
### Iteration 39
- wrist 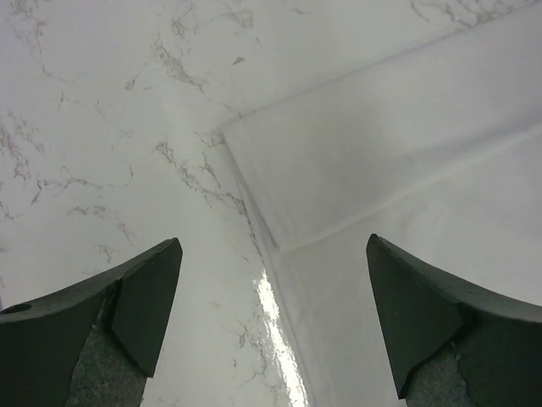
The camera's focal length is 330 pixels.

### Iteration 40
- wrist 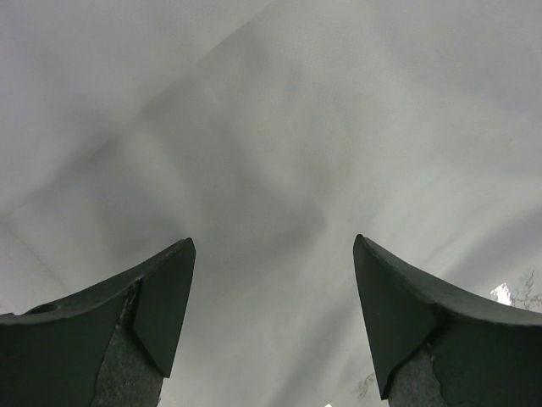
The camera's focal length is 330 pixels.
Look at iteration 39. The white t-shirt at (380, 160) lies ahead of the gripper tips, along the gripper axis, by 14.4 cm.
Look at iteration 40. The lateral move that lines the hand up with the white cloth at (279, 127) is 0.4 cm right.
